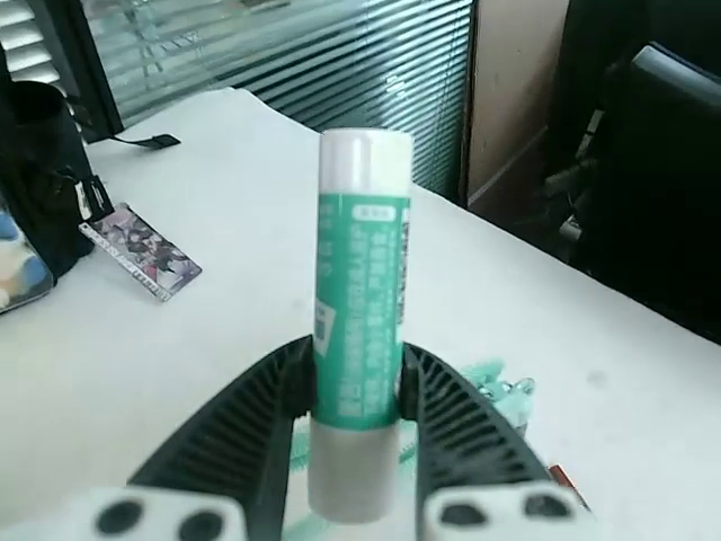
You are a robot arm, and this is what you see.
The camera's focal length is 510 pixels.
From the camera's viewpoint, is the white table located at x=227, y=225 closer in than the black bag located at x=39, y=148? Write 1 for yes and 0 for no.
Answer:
0
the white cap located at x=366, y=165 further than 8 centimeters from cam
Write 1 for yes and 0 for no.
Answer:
1
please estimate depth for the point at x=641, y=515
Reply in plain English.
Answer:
Its depth is about 34.3 centimeters.
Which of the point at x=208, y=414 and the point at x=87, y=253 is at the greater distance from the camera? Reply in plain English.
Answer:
The point at x=87, y=253 sits farther back.
